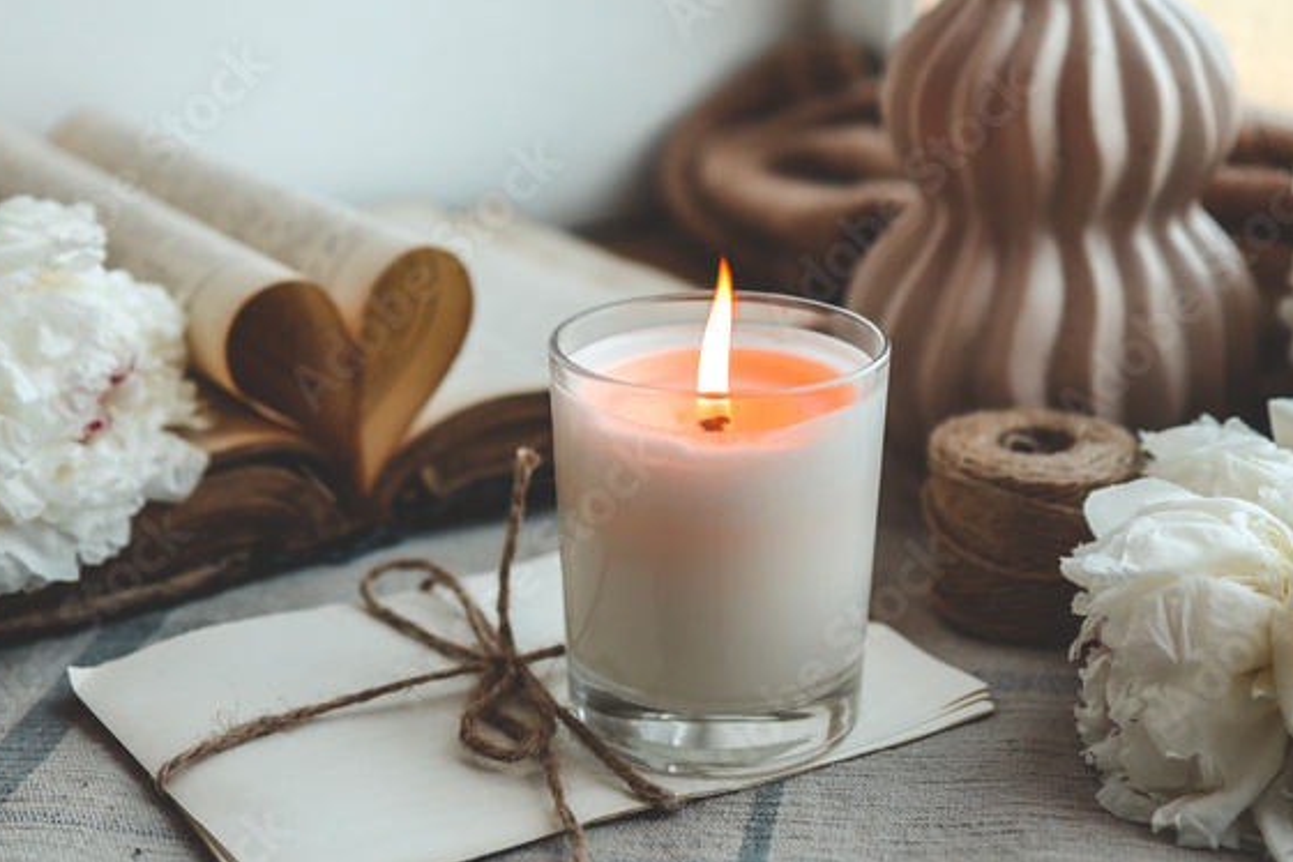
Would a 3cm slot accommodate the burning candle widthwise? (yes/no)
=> No
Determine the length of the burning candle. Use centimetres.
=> 11.2cm
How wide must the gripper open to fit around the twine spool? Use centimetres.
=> 6.0cm
